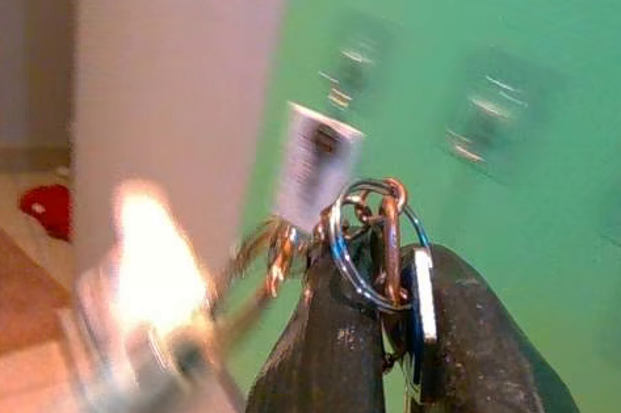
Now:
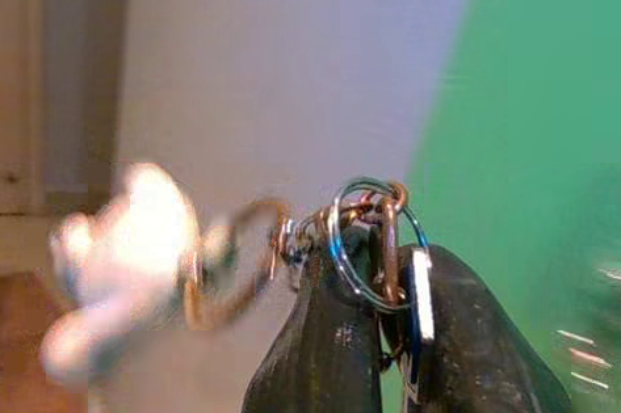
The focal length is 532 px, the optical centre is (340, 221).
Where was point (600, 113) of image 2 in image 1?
out of view
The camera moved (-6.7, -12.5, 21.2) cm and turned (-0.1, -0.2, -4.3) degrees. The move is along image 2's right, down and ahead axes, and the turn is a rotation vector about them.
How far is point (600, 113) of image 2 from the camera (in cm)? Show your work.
In image 1: out of view, so can't triangulate
Estimated depth ≈ 13.7 cm
